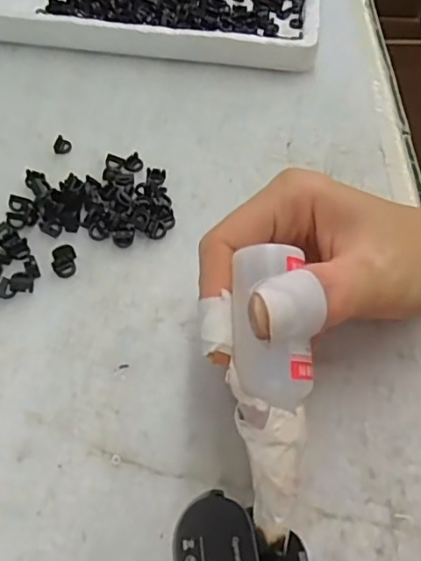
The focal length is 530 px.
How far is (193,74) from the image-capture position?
1.106ft

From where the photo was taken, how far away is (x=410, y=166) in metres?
0.304

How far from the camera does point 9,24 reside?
1.086 feet

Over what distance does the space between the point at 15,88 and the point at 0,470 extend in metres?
0.234

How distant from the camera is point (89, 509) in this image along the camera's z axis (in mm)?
186

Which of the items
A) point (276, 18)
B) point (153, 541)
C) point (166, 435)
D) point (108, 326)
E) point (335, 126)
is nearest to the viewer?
point (153, 541)

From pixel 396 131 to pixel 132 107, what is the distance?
0.511 ft

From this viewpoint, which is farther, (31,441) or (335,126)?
(335,126)

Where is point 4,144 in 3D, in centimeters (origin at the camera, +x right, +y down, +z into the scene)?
(-11.6, -7.7, 29.1)

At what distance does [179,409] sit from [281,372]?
58mm

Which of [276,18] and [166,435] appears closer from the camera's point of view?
[166,435]

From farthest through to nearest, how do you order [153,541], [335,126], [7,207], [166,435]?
[335,126] > [7,207] > [166,435] > [153,541]

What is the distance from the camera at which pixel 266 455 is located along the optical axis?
16.3 centimetres

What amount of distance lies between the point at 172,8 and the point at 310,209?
0.226 meters

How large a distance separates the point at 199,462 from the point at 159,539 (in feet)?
0.096

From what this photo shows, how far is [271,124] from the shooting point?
309 millimetres

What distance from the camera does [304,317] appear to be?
0.155m

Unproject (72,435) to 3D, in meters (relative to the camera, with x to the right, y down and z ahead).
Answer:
(-0.052, 0.058, 0.201)

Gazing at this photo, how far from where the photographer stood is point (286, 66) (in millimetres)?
334

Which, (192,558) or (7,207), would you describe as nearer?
(192,558)

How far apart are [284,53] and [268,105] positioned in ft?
0.121

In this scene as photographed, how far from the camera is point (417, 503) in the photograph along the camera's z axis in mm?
198

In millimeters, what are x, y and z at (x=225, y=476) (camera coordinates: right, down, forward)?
(5, 71, 198)
